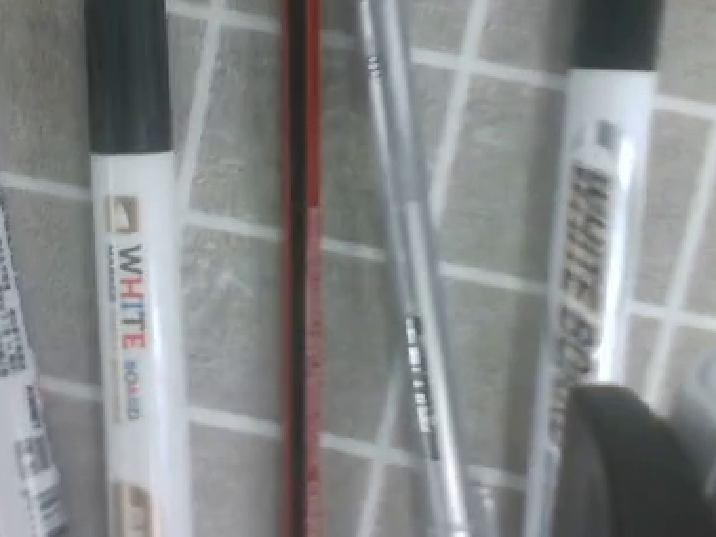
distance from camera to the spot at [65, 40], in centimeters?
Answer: 21.9 centimeters
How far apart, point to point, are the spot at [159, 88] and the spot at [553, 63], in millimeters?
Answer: 74 millimeters
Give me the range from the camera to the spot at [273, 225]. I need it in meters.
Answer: 0.226 meters
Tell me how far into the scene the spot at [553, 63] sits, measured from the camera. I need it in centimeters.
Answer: 22.0 centimeters
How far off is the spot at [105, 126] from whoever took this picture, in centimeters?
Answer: 20.8 centimeters
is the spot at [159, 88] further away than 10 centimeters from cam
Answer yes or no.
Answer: Yes
